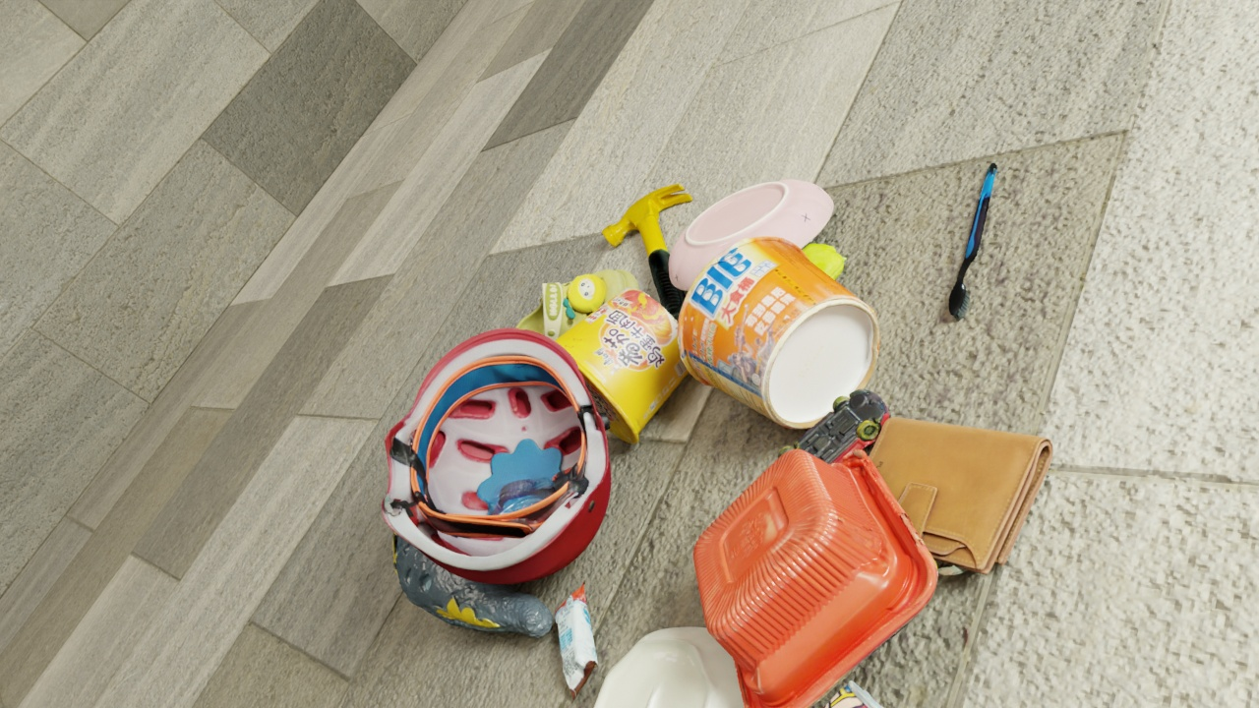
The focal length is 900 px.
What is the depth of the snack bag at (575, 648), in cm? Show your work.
Edge pixels: (583, 584), (573, 698)
Actual span ≈ 10.0 cm
Span in the image = √((583 − 573)² + (698 − 584)²) = 114 px
Distance = focal length × actual span ÷ span in the image = 900 × 10.0 ÷ 114 = 78.9 cm
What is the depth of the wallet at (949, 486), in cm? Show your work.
Edge pixels: (869, 454), (1044, 478)
Actual span ≈ 12.6 cm
Span in the image = √((1044 − 869)² + (478 − 454)²) = 177 px
Distance = focal length × actual span ÷ span in the image = 900 × 12.6 ÷ 177 = 64.1 cm
